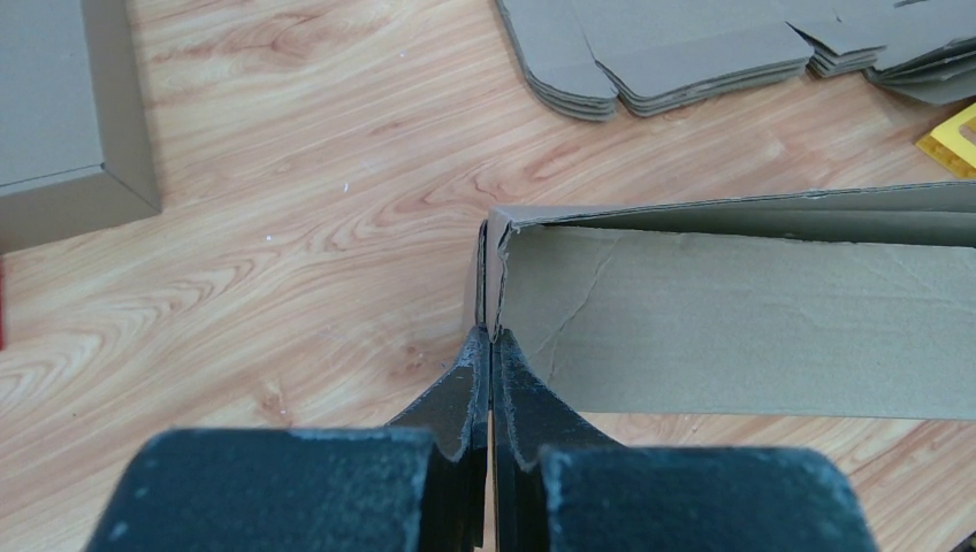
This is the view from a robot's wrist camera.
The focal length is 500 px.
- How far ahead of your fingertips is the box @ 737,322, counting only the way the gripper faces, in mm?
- 6 millimeters
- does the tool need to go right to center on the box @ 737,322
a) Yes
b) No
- a)
